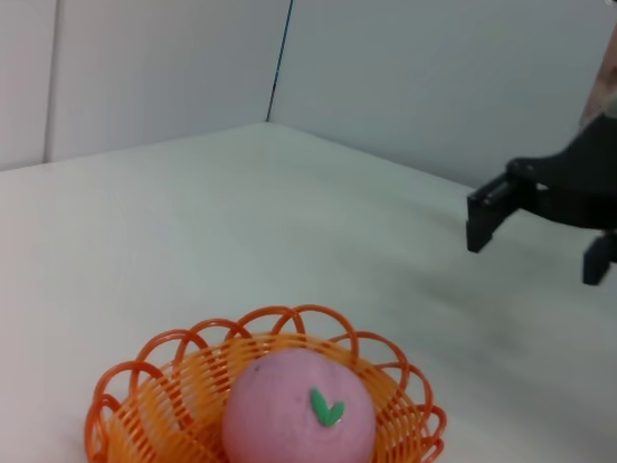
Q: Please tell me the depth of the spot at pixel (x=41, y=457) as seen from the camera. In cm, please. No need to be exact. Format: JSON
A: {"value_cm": 29}
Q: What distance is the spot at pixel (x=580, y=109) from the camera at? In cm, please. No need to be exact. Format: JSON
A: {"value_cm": 77}
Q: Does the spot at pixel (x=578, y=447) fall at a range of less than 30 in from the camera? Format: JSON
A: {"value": true}
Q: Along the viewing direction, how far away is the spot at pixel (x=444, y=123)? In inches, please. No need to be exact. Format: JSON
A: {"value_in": 33}
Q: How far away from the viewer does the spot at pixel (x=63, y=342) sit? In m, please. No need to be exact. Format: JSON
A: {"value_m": 0.36}
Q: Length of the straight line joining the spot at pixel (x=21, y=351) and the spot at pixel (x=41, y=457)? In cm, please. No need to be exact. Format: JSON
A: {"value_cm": 8}
